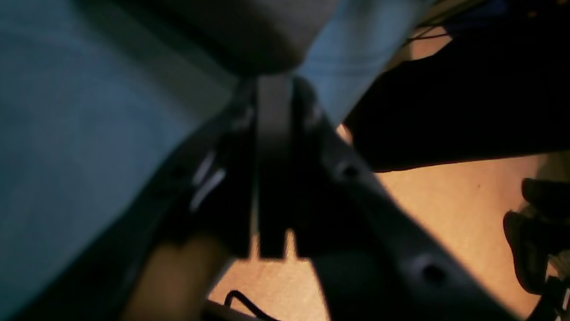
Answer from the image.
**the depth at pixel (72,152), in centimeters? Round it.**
~18 centimeters

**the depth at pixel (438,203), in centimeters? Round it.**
~138 centimeters

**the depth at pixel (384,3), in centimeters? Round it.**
~29 centimeters

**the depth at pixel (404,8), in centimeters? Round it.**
~30 centimeters

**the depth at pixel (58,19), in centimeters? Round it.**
~18 centimeters

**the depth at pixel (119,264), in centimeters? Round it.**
~6 centimeters

